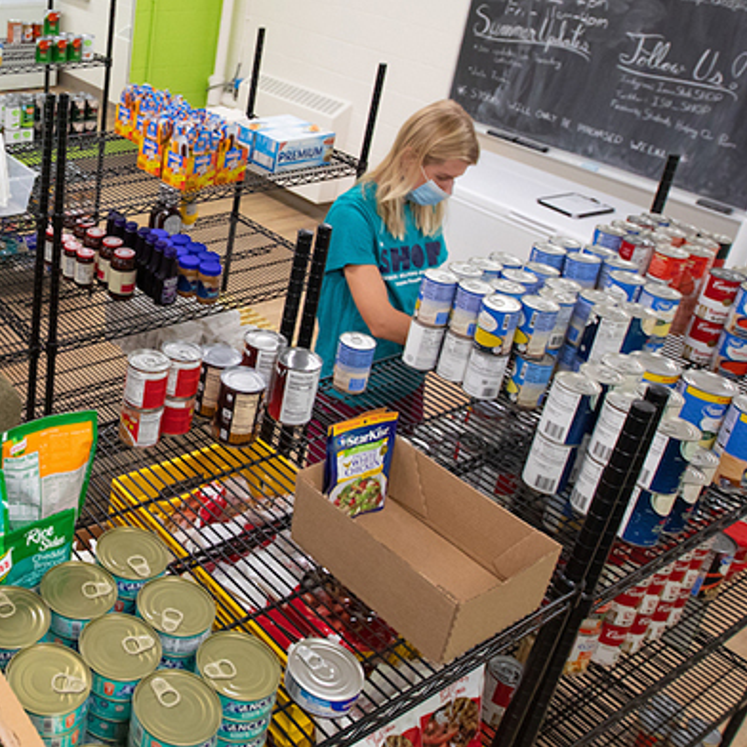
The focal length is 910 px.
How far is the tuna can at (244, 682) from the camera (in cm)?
119.4
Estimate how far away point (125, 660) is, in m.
1.157
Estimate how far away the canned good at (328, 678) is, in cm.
135.2
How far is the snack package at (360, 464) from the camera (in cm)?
157.0
